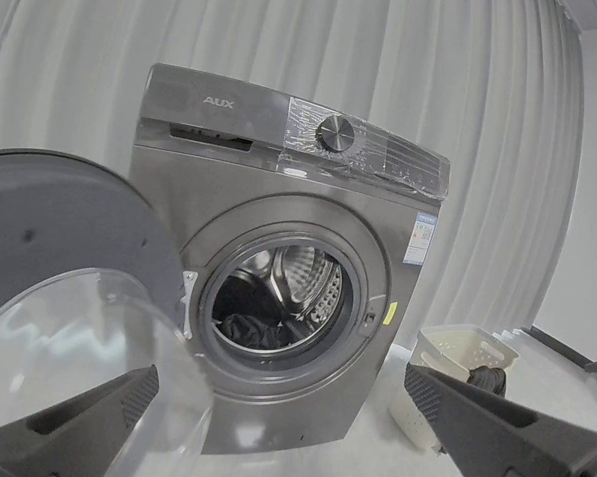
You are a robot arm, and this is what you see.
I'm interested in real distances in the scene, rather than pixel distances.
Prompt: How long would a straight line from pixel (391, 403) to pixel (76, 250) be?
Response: My estimate is 1.056 m.

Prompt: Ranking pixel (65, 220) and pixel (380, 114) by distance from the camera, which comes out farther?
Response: The more distant is pixel (380, 114).

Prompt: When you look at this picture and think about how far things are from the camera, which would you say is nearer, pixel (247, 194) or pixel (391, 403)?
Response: Pixel (247, 194), I think.

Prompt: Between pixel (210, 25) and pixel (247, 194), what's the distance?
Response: roughly 0.653 m

